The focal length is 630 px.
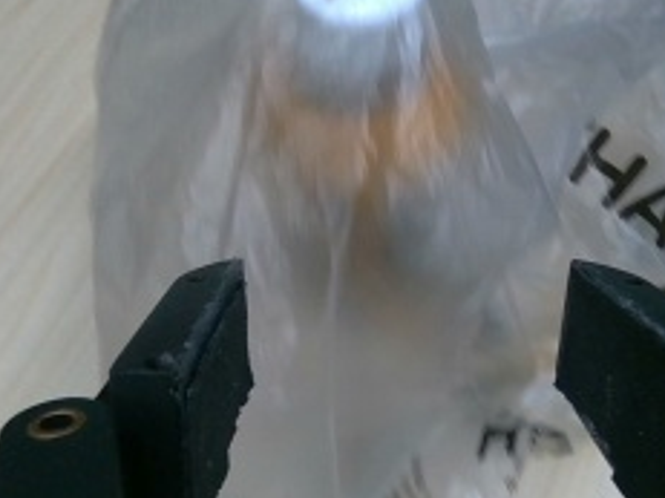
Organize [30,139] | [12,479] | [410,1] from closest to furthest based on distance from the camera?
[12,479] < [410,1] < [30,139]

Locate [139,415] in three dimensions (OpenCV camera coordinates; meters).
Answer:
(-0.022, 0.019, 0.070)

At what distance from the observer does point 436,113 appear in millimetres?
156

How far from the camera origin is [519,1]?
0.936 feet

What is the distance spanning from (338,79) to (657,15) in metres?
0.150

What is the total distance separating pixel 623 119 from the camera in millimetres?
249

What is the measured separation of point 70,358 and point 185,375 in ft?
0.742

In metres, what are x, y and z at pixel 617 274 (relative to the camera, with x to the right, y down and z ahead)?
(0.044, 0.004, 0.095)

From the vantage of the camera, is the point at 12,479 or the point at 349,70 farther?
the point at 349,70

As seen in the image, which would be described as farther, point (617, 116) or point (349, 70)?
point (617, 116)

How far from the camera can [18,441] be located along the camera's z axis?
65mm

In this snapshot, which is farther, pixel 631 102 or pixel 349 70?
pixel 631 102

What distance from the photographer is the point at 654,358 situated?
0.252 feet

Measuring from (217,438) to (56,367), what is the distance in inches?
8.54

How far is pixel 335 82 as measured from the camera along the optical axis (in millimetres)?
147

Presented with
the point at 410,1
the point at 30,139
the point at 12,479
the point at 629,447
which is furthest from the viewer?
the point at 30,139

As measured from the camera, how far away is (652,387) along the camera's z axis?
7.8 centimetres

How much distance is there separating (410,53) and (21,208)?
0.237 m

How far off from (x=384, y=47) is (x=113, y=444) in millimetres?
102

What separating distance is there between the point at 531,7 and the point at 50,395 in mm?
272

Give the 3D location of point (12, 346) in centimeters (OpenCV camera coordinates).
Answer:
(-14.0, 4.3, 27.7)

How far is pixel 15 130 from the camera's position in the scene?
1.075 feet

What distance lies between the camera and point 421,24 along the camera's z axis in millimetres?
137
